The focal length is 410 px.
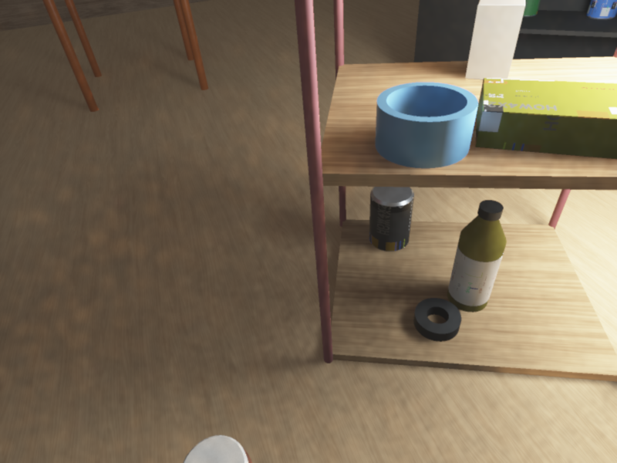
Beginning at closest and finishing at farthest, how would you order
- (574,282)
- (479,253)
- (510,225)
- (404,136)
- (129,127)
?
(404,136)
(479,253)
(574,282)
(510,225)
(129,127)

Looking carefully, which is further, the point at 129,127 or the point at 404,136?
the point at 129,127

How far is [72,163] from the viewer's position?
113.1 cm

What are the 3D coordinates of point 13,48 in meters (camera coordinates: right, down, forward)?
(-1.526, -0.947, 2.136)

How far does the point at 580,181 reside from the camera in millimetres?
372

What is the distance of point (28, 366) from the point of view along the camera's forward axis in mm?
637

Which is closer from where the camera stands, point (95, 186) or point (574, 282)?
point (574, 282)

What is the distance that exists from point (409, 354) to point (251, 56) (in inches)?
59.93

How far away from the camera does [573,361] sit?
0.563 meters

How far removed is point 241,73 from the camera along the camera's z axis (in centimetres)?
159.1

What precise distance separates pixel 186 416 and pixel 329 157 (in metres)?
0.398

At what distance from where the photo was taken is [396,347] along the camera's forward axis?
599 millimetres

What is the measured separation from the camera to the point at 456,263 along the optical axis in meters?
0.610

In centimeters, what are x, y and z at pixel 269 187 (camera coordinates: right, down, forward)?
(-9.2, -10.4, 97.2)

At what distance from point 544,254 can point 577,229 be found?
0.125m

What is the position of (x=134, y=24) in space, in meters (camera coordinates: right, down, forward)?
(-0.993, -1.183, 2.359)

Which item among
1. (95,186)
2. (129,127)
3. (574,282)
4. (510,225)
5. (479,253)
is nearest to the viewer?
(479,253)

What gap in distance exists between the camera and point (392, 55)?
64.30 inches

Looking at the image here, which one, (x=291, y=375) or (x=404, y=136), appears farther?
(x=291, y=375)

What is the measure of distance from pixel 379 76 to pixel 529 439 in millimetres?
511

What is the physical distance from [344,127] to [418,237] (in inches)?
14.58

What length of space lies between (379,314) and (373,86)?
34.0 cm

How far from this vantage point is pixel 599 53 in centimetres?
133.5
